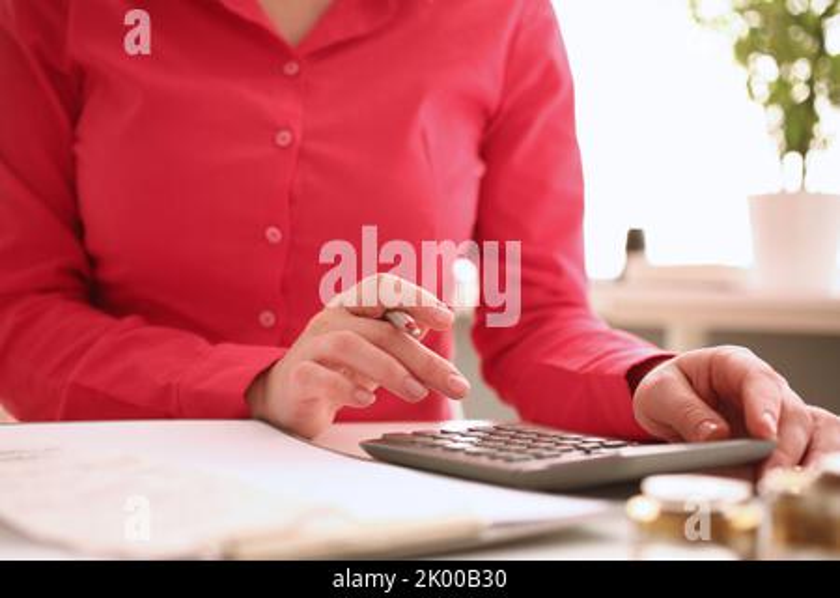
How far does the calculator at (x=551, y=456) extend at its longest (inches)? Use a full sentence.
The true length of the calculator at (x=551, y=456), not its pixel size, is 6.2 inches.
